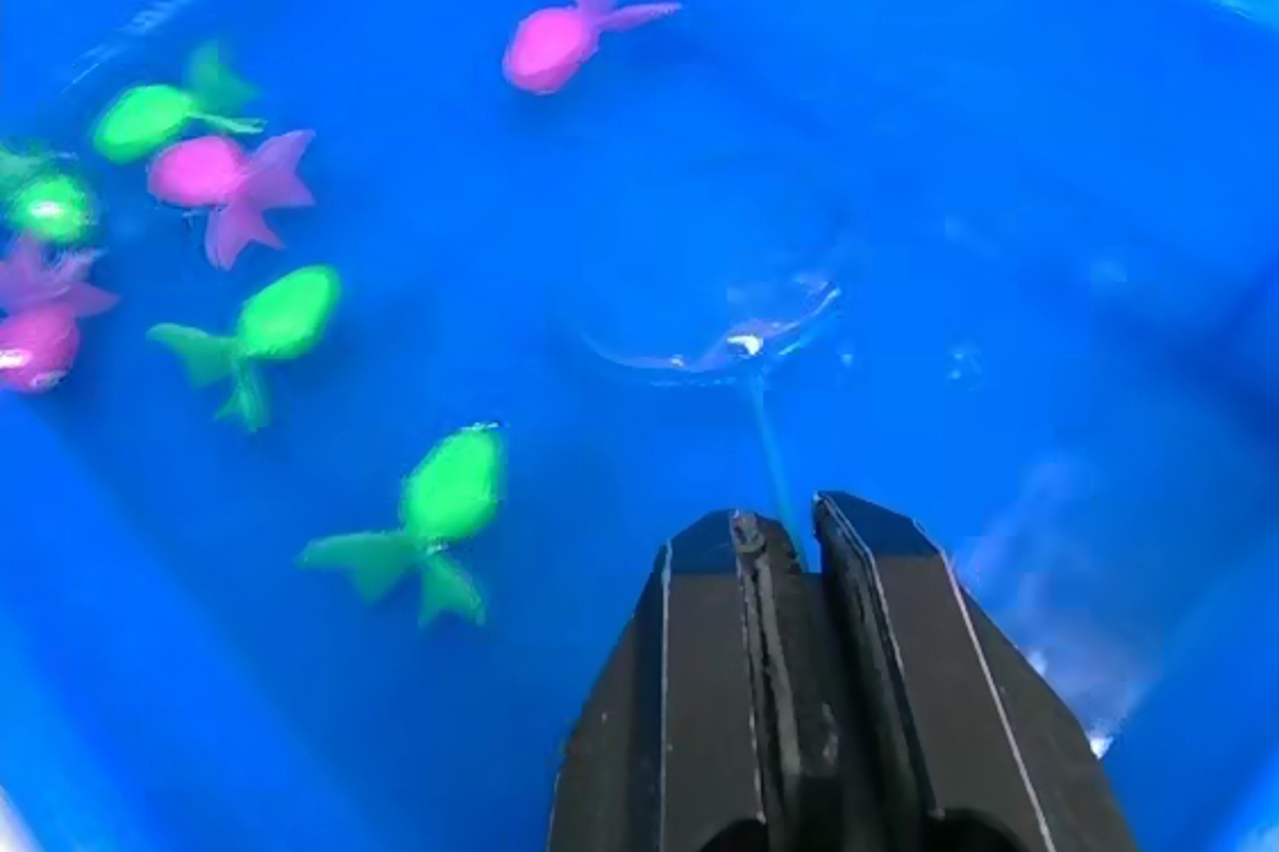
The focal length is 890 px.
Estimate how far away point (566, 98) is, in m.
0.204
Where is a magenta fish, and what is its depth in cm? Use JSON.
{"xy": [42, 298], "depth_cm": 18.4}
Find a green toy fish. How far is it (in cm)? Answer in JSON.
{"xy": [148, 117], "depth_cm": 20.4}
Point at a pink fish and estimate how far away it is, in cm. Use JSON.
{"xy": [210, 169], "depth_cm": 19.9}
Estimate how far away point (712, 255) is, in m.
0.182
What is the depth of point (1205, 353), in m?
0.160
